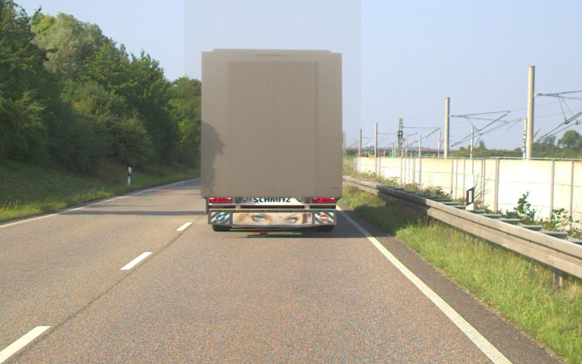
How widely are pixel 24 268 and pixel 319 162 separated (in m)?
9.55

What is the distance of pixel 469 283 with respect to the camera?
2031 cm

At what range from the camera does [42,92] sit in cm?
7512

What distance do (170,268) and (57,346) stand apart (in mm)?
9249

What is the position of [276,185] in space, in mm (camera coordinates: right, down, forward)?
(-284, 67, 34483)

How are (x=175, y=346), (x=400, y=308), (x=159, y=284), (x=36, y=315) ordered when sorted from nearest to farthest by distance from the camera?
(x=175, y=346) < (x=36, y=315) < (x=400, y=308) < (x=159, y=284)

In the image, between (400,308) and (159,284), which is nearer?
(400,308)

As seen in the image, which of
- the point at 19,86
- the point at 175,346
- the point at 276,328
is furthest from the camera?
the point at 19,86

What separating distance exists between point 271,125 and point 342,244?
323cm

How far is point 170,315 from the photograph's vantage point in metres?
16.2

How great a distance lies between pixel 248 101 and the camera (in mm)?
30884

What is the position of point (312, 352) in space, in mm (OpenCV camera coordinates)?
(167, 1296, 13431)

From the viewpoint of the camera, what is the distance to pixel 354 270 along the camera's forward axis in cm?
2280

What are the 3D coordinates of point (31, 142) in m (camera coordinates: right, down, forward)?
(-10.74, -1.63, 72.70)

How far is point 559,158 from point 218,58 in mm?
47197

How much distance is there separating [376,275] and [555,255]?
389 cm

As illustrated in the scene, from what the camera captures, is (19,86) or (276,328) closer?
(276,328)

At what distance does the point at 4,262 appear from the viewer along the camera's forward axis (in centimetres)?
2342

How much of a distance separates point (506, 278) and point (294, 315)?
3.41 meters

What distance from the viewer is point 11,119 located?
227 feet

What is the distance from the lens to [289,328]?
15097 millimetres

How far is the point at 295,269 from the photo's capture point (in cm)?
2266

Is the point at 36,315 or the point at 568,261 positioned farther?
the point at 568,261
